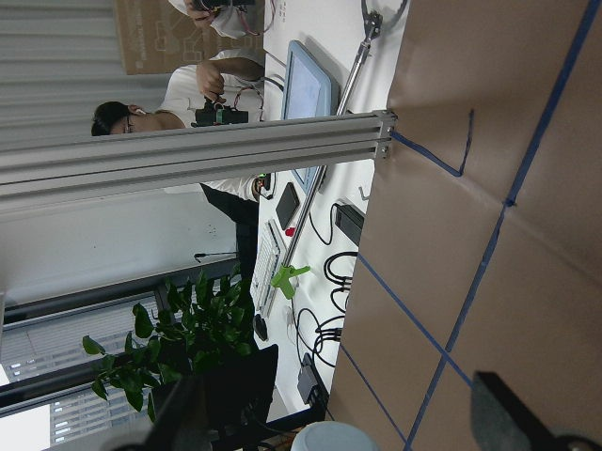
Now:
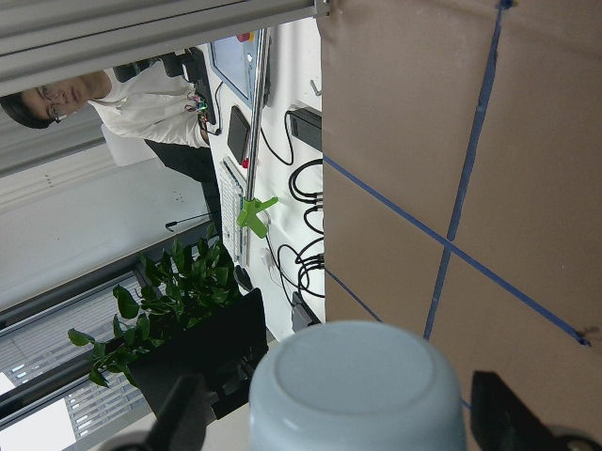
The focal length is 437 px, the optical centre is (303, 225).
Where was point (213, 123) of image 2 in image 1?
[267, 189]
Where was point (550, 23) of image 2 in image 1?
[536, 226]
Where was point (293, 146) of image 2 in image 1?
[334, 232]
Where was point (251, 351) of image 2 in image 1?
[257, 400]
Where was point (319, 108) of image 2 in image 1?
[363, 210]
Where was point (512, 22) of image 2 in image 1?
[511, 215]
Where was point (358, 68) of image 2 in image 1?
[399, 202]
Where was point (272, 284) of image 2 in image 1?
[287, 340]
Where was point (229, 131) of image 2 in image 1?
[280, 199]
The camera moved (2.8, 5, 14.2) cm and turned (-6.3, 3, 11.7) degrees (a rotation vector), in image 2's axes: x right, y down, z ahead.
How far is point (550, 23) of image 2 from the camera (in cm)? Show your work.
Match in image 1: (536, 226)
Lens distortion: small
Corrected for the turn = (536, 226) rotated by (6.3, -3, -11.7) degrees = (501, 134)
Parallax in y = 134 - 23 = 111 px
Pixels from centre = 134 - 225 = -91 px
Depth = (focal length * move down - pixels from centre * move ahead) / parallax = (437 * 5 - (-91) * 14.2) / 111 = (2185 - (-1292.2)) / 111 = 3477.2 / 111 = 31.3 cm
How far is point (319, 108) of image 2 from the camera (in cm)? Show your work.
Match in image 1: (363, 210)
Lens distortion: small
Corrected for the turn = (363, 210) rotated by (6.3, -3, -11.7) degrees = (331, 152)
Parallax in y = 152 - 108 = 44 px
Pixels from centre = 152 - 225 = -73 px
Depth = (focal length * move down - pixels from centre * move ahead) / parallax = (437 * 5 - (-73) * 14.2) / 44 = (2185 - (-1036.6)) / 44 = 3221.6 / 44 = 73.2 cm
